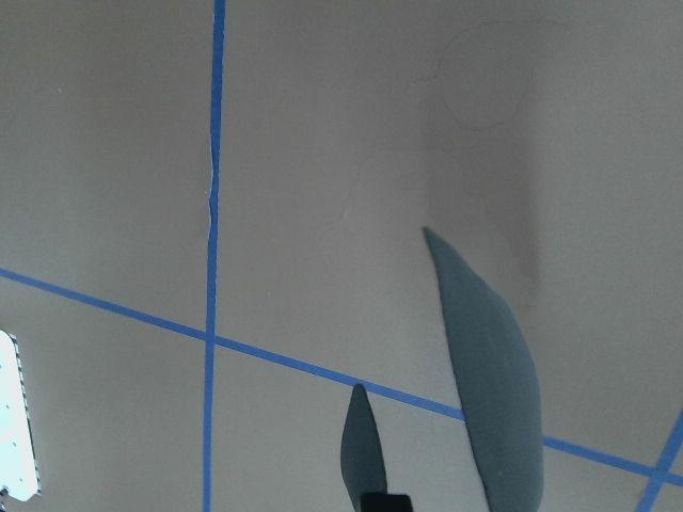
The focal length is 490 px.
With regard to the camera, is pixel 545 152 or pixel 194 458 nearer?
pixel 545 152

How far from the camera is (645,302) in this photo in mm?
348

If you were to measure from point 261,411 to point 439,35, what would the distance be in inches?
14.65

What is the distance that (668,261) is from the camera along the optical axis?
33.5 cm

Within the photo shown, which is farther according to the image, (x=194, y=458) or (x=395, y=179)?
(x=194, y=458)

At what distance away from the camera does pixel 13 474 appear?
0.633 m

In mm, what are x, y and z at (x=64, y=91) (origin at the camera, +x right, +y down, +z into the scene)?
(-249, -147, 442)

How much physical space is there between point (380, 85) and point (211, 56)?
0.137 m

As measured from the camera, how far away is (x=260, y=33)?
370 millimetres

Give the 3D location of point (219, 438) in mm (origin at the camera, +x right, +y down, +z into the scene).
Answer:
(-128, 194, 516)

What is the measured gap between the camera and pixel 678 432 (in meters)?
0.354

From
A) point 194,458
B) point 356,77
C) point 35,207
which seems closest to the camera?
point 356,77

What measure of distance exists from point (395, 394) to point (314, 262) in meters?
0.132

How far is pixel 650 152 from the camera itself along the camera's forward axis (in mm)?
317

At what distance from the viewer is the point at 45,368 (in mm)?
570

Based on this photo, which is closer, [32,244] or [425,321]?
[425,321]

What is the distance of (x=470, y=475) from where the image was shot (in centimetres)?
41.7

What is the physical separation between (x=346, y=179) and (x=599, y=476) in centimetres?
29.9

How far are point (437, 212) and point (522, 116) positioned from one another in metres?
0.089

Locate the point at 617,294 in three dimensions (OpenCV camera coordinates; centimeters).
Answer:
(19.8, 2.9, 35.3)

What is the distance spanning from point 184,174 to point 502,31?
0.910ft

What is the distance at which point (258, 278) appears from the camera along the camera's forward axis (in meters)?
0.444

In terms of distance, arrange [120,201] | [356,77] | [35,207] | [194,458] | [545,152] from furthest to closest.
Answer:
[194,458] > [35,207] > [120,201] > [356,77] > [545,152]
